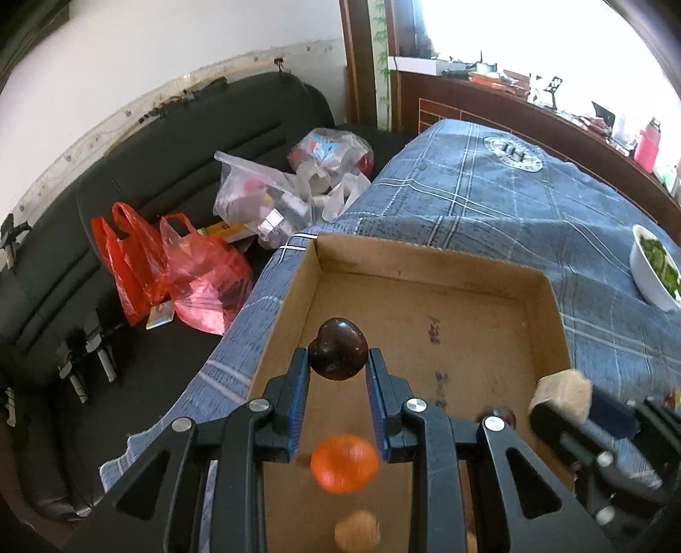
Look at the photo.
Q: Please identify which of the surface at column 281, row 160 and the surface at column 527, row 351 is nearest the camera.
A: the surface at column 527, row 351
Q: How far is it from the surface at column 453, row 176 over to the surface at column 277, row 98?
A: 83.4 cm
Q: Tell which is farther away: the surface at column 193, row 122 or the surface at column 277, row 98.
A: the surface at column 277, row 98
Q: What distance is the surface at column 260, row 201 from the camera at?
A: 65.7 cm
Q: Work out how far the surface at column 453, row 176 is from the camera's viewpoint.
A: 31.6 cm
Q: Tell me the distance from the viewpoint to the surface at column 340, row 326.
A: 11.4 cm
